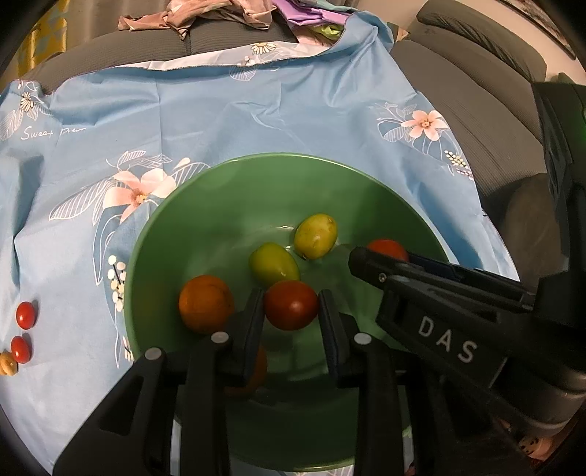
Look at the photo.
Camera distance of pixel [372, 311] in inches? Number only.
7.0
What's the range from the camera to pixel [271, 342] in inches? Number only.
6.0
How far is pixel [195, 117] away from pixel [359, 212] in inches? Number only.
11.9
Out of pixel [348, 342] and pixel [195, 117], which is closer in?
pixel [348, 342]
Which is closest to the camera between pixel [223, 63] and pixel [332, 221]?
pixel [332, 221]
Camera distance of pixel [359, 212] in inches? Number only.
7.6
